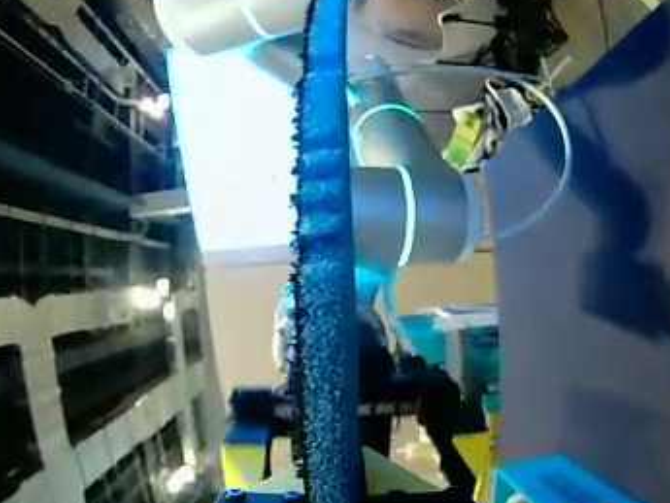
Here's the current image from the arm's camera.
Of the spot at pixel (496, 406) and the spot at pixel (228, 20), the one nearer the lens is the spot at pixel (228, 20).
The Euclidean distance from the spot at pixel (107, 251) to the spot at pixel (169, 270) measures 1.5 m.
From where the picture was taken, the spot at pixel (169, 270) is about 6.5 m away.
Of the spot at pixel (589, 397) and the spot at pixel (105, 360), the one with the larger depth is the spot at pixel (105, 360).
